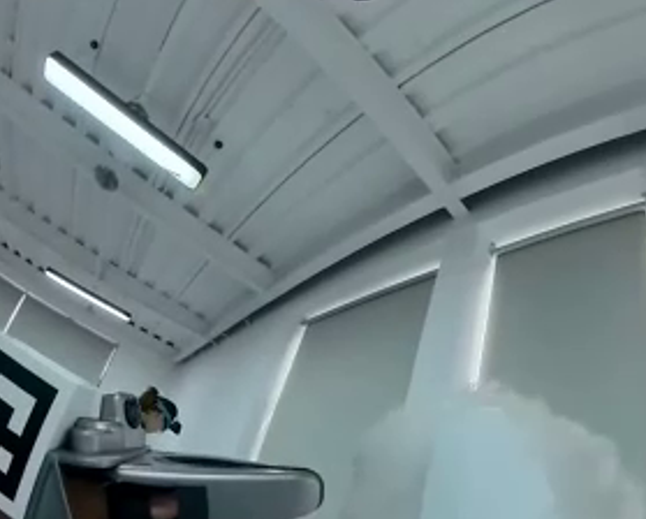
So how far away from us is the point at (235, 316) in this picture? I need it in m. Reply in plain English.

About 3.58 metres from the camera.

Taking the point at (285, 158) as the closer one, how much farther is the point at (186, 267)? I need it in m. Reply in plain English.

It's 1.35 metres farther away.

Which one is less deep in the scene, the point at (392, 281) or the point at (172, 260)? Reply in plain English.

The point at (392, 281) is closer to the camera.

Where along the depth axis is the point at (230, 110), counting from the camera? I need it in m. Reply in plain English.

That's 2.05 metres.

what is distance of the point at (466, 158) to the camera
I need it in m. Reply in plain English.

1.65 metres or so.

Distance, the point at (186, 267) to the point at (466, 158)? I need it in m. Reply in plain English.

2.73 metres

